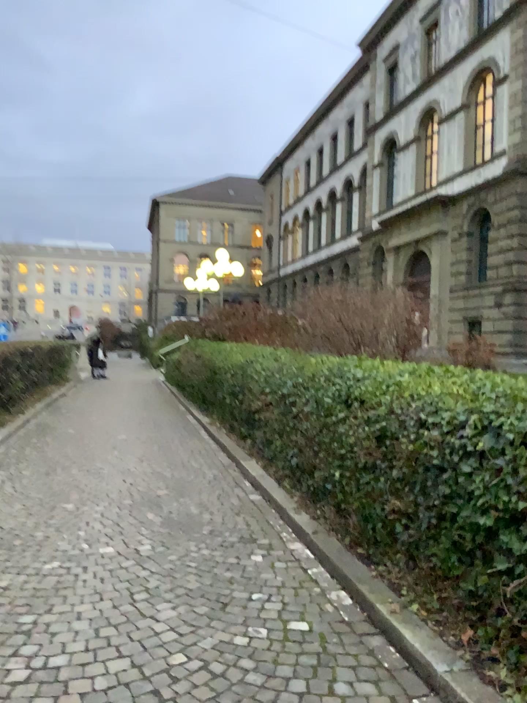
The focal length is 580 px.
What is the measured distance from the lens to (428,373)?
13.6 feet

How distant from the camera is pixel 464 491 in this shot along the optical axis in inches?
114

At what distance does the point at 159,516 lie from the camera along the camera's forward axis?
15.2ft

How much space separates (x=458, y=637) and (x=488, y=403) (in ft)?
3.74

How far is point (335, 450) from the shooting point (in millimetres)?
4500

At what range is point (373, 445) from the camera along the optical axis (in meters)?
3.93

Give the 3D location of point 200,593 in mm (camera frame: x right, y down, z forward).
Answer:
(-348, 1398, 3260)

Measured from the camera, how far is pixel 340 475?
439 cm

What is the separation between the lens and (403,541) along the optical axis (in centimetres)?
338

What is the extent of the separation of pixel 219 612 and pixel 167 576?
22.1 inches

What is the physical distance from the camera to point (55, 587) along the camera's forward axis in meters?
3.35

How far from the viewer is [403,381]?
4055mm

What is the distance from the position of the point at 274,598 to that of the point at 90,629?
0.98 meters

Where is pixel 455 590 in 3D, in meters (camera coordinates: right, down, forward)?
(0.96, 1.22, 2.88)

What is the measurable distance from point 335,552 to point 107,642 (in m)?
1.58

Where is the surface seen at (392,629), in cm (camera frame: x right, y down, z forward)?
(64, 140, 285)
